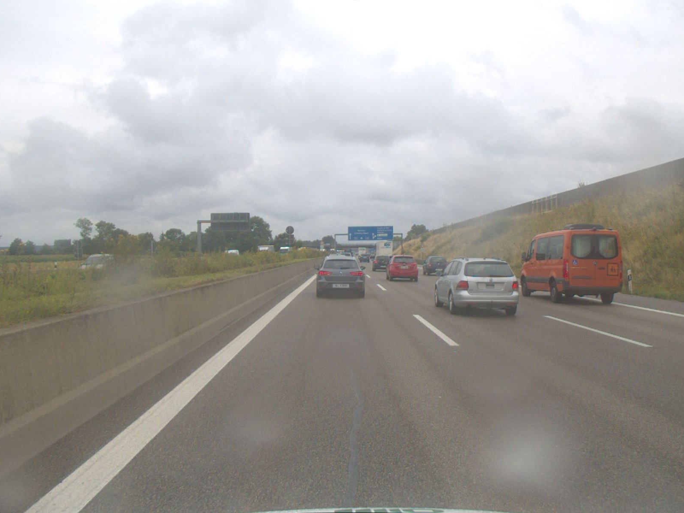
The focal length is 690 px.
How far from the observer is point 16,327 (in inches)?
216

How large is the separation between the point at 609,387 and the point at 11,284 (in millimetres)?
7927

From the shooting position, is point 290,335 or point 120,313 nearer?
point 120,313

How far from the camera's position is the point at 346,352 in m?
10.8

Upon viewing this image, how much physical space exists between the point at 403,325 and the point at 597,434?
895 cm

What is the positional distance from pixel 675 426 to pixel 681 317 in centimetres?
1271

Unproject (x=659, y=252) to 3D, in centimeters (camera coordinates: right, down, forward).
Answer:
(1762, -19, 3801)

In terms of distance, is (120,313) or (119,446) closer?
(119,446)

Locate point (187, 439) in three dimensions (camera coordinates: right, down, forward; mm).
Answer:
(-1278, 1439, 5724)

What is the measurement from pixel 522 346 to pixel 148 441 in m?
7.64

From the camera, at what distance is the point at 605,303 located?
22831 millimetres

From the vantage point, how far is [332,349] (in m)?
11.0

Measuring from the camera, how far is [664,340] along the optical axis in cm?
1276

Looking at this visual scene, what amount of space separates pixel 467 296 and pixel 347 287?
21.5 ft

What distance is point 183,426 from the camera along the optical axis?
6.17 meters

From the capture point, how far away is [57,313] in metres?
6.40

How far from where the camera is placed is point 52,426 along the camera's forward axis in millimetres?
5481

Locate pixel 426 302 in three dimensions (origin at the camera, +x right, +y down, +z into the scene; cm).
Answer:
(275, 142, 2253)

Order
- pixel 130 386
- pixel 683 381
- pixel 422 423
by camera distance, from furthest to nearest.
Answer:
1. pixel 683 381
2. pixel 130 386
3. pixel 422 423

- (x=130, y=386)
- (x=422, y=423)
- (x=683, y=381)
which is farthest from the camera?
(x=683, y=381)

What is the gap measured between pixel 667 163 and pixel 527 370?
164ft

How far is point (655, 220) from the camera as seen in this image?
146 ft

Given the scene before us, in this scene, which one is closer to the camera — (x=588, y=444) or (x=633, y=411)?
(x=588, y=444)
